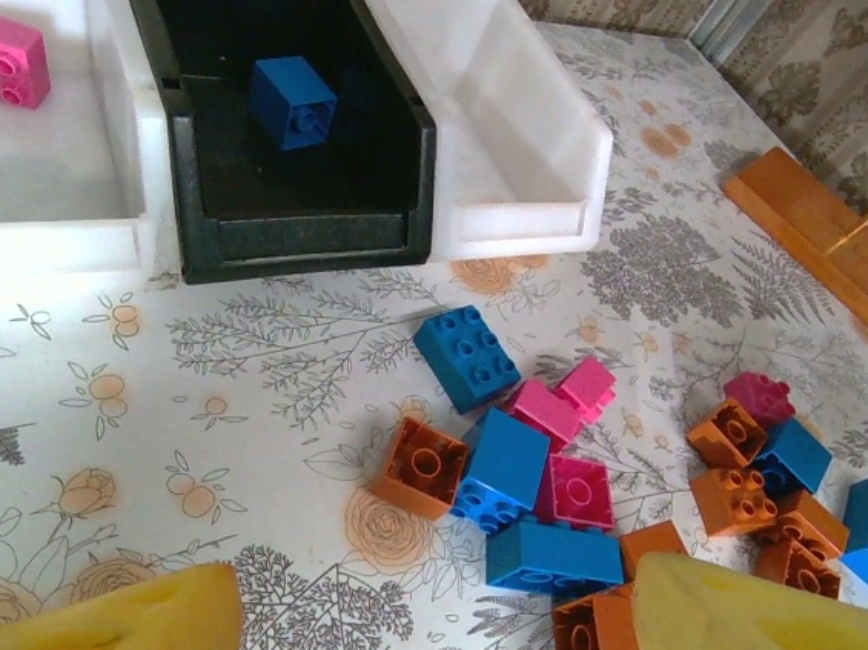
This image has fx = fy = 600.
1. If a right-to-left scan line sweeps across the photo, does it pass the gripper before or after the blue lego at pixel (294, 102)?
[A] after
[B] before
B
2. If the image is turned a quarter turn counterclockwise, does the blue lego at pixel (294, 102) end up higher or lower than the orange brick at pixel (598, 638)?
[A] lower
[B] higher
A
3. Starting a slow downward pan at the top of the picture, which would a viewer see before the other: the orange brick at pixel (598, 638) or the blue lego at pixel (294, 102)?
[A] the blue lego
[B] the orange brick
A
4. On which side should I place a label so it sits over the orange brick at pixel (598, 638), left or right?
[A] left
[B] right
B
